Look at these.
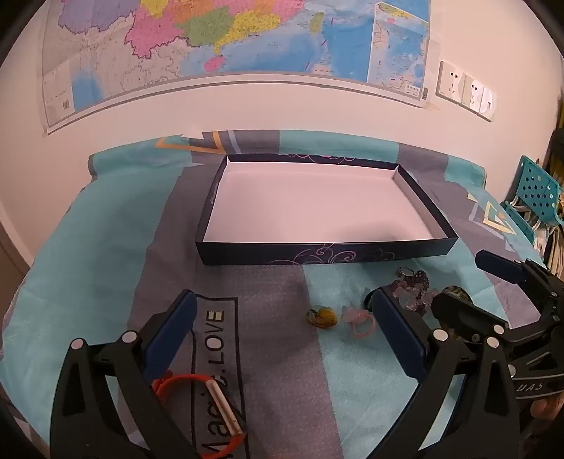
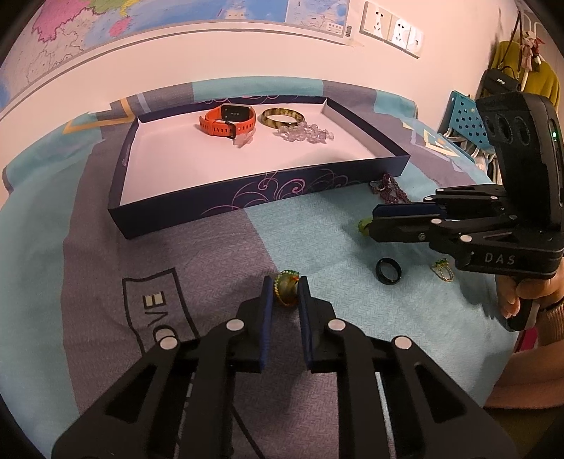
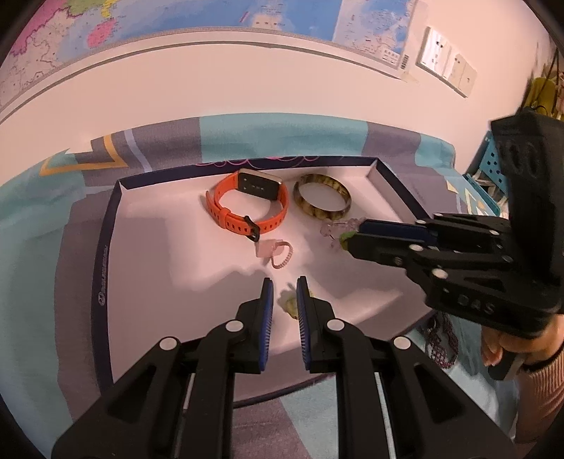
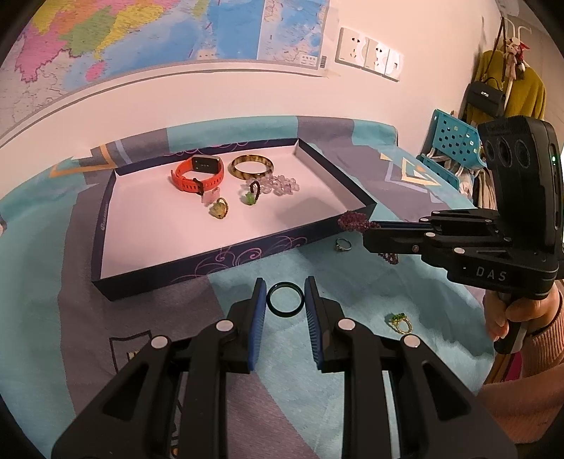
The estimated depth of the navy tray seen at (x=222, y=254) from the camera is 16.9 cm.
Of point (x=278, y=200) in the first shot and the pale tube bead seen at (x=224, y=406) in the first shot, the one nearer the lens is the pale tube bead seen at (x=224, y=406) in the first shot.
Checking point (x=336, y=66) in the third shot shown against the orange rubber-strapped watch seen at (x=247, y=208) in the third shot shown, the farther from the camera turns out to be point (x=336, y=66) in the third shot shown.
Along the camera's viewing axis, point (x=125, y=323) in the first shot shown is 14.6 cm out.
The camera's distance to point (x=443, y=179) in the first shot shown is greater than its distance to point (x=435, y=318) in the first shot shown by 28.2 cm.
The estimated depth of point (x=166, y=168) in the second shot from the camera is 18.9 cm.
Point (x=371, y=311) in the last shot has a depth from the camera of 17.5 cm.
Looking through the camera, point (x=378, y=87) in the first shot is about 32.5 cm away.
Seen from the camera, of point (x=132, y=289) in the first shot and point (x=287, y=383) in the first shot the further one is point (x=132, y=289) in the first shot.
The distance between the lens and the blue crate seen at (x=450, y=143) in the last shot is 62.9 cm.
